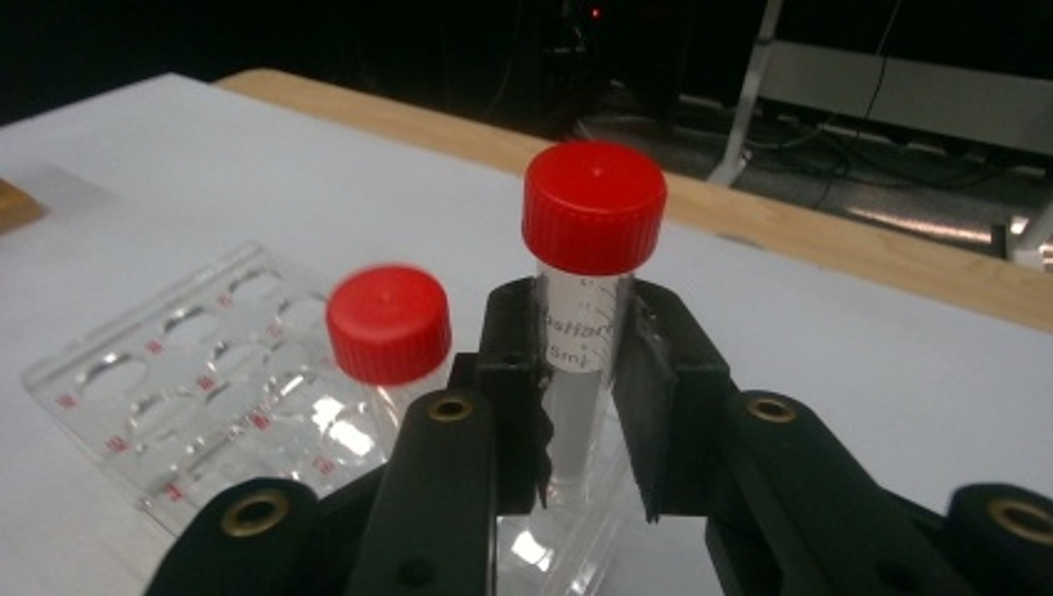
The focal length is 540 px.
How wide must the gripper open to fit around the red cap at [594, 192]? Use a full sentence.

Width-wise, the red cap at [594, 192] comes in at 1.6 cm.

